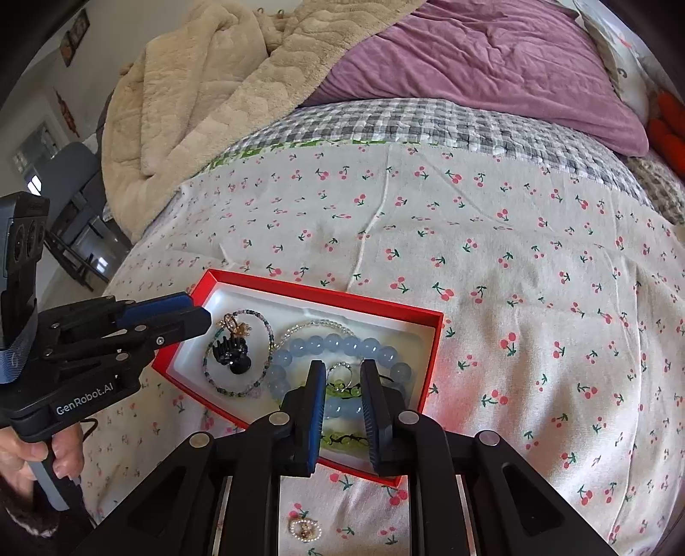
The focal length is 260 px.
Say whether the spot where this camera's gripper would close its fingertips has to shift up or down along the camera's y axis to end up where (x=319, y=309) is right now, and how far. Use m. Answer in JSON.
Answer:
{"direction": "up", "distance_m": 0.031}

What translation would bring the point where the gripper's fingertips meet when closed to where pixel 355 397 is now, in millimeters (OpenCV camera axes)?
(5, 14, 4)

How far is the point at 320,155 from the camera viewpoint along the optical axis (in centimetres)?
29.5

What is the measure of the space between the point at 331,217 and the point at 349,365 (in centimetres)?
16.3

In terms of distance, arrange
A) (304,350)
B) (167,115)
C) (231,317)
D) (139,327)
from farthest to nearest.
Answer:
(167,115), (231,317), (304,350), (139,327)

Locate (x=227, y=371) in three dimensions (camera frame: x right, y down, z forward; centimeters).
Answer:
(-7.8, 4.7, 16.0)

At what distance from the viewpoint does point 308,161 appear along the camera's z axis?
301 mm

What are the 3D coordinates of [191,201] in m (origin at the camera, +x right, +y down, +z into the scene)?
(-0.279, -0.184, 0.402)

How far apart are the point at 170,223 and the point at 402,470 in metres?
0.511

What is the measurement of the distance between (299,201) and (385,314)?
0.208 metres

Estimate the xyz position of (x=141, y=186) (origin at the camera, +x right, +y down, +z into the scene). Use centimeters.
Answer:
(-51.9, -29.5, 48.0)

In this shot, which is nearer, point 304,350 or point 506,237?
point 304,350

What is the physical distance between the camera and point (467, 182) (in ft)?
0.778

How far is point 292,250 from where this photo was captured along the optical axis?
253 mm

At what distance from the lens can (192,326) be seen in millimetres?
135

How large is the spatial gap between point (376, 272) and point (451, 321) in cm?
7.4

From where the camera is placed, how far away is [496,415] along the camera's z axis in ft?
0.450

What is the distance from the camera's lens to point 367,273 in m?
0.220

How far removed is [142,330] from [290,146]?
0.316 m

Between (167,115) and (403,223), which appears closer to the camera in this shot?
(403,223)

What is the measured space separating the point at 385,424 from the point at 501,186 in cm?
26.8

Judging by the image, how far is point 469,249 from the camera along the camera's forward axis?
0.198 m

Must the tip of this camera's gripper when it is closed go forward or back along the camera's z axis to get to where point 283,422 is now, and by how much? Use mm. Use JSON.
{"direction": "back", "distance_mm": 54}

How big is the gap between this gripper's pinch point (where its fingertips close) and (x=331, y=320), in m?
0.041

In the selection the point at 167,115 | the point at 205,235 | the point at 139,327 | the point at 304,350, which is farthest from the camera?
the point at 167,115

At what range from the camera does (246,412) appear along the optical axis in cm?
14.0

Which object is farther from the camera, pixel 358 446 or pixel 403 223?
pixel 403 223
